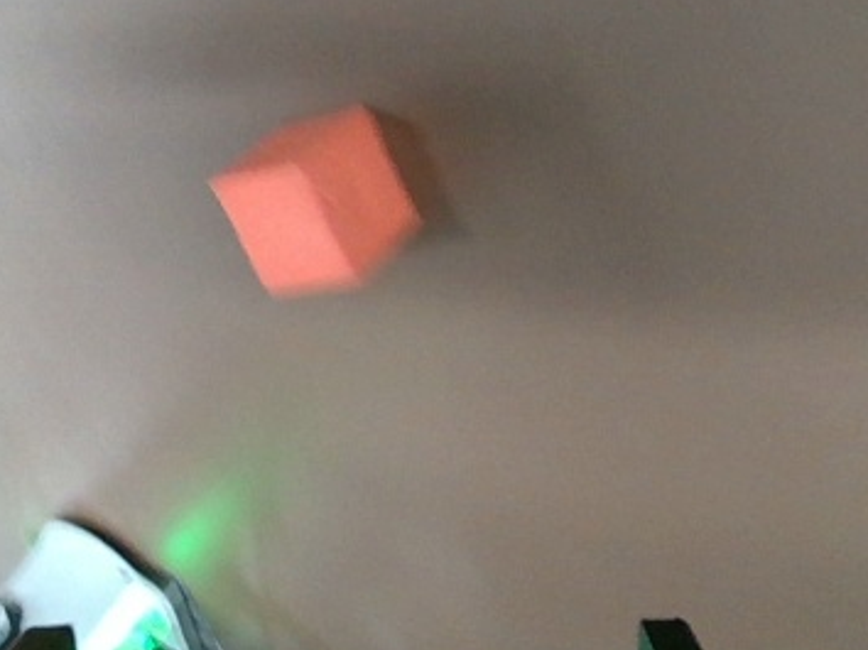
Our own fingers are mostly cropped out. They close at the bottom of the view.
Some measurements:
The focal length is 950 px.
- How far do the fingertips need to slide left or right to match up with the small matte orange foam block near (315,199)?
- My estimate is 3.3 cm to the left.
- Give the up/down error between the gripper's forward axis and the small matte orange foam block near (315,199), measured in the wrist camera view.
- Should be 6.9 cm up.
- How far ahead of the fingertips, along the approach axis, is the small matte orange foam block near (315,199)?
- About 25.3 cm, forward only.
